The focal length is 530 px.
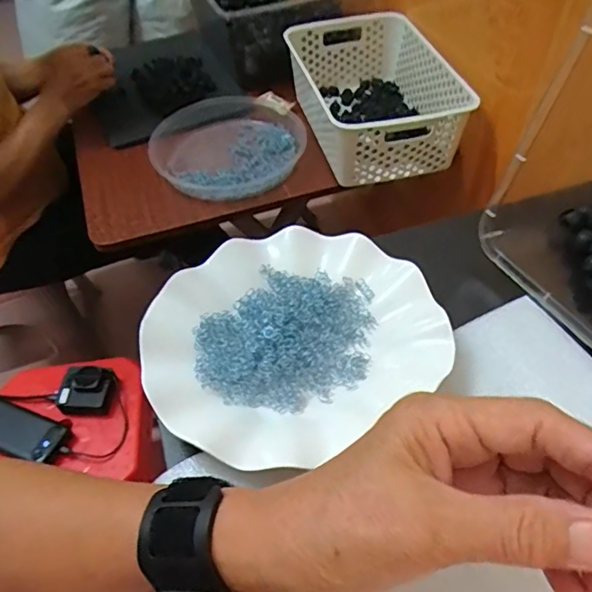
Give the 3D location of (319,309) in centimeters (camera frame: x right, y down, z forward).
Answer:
(1.5, 0.9, 34.9)

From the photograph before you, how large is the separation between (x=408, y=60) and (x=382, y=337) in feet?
2.307

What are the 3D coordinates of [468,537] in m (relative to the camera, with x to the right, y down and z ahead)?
(0.056, 0.078, 0.173)

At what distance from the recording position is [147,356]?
0.327 m

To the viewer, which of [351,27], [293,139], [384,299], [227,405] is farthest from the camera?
[351,27]

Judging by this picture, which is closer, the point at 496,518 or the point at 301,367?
the point at 496,518

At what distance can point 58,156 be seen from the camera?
82.8 centimetres

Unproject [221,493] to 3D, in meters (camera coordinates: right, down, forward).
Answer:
(-0.032, 0.084, 0.226)

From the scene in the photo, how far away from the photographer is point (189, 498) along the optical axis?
225 millimetres

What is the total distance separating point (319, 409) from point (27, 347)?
1.189 m

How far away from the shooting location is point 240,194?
778 millimetres

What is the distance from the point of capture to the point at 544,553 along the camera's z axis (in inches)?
6.69

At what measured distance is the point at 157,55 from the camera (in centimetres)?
107.2

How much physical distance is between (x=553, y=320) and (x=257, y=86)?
810 millimetres

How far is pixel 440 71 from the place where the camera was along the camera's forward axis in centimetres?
80.8

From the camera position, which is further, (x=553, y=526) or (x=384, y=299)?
(x=384, y=299)

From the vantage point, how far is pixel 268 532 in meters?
0.204

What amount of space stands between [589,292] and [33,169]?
787mm

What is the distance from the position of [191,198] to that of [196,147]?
13.4 centimetres

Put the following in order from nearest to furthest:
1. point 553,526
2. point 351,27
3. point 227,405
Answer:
1. point 553,526
2. point 227,405
3. point 351,27

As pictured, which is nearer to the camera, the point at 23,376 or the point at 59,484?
the point at 59,484

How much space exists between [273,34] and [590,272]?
0.808 m

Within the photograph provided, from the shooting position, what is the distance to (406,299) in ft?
1.154
